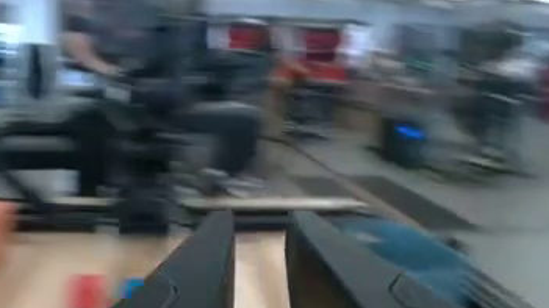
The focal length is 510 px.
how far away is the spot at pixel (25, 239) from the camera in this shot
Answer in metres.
0.71
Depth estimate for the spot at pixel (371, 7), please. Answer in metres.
4.50
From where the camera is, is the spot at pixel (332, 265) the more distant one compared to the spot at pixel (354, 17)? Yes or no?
no
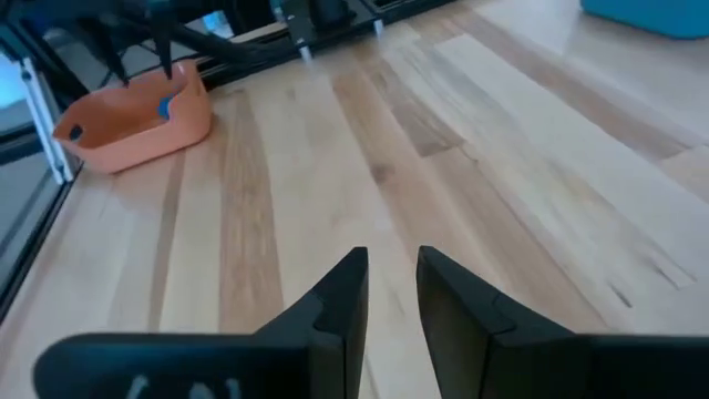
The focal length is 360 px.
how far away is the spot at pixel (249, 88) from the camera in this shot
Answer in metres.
0.48
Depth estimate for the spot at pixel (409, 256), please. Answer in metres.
0.24
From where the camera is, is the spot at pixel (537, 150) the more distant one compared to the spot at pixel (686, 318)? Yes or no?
yes
